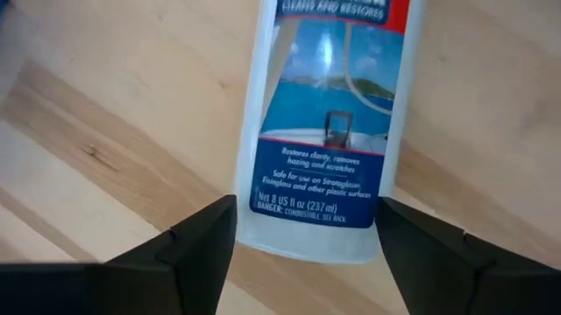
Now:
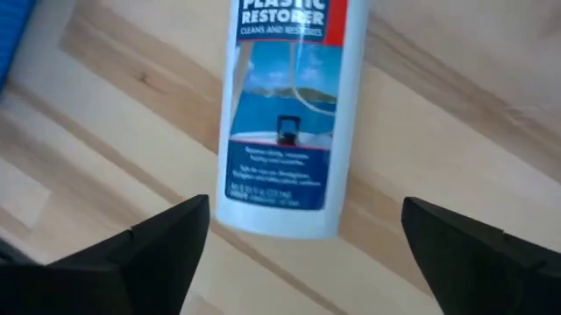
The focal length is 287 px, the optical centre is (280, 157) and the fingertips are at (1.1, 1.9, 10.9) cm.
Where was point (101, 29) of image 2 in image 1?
[49, 99]
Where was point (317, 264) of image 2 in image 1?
out of view
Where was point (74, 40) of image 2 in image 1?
[18, 109]
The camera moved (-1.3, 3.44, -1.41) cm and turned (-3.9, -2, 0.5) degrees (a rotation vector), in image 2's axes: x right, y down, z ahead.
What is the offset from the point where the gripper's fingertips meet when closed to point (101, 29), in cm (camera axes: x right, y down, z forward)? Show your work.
Same point in image 1: (49, 99)
Lens distortion: small
Corrected for the turn = (49, 99) rotated by (3.9, 2, -0.5) degrees = (61, 82)
Disparity in y = 82 - 29 = 53 px
Pixels from centre = 82 - 157 = -75 px
Depth = (focal length × move down - pixels from centre × move ahead) / disparity = (287 × 3.44 - (-75) × (-1.41)) / 53 = (987.28 - 105.75) / 53 = 881.53 / 53 = 16.6 cm
Right of the camera ≈ -10.6 cm
Down from the camera ≈ -7.5 cm
From the fingertips = (right, down, depth) - fingertips = (-10.6, -7.5, 16.6) - (1.1, 1.9, 10.9) = (-11.7, -9.4, 5.7) cm
If I closed now, would that point be between the fingertips? no
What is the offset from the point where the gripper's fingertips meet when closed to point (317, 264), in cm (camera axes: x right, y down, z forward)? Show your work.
Same point in image 1: out of view, so can't triangulate
Depth by eye ≈ 16.6 cm
Right of the camera = (x - centre x) × depth / focal length = (317 - 280) × 16.6 / 287 = 2.1 cm
Down from the camera = (y - centre y) × depth / focal length = (264 - 157) × 16.6 / 287 = 6.2 cm
From the fingertips = (right, down, depth) - fingertips = (2.1, 6.2, 16.6) - (1.1, 1.9, 10.9) = (1.0, 4.3, 5.7) cm
If I closed now, would that point be between the fingertips? no
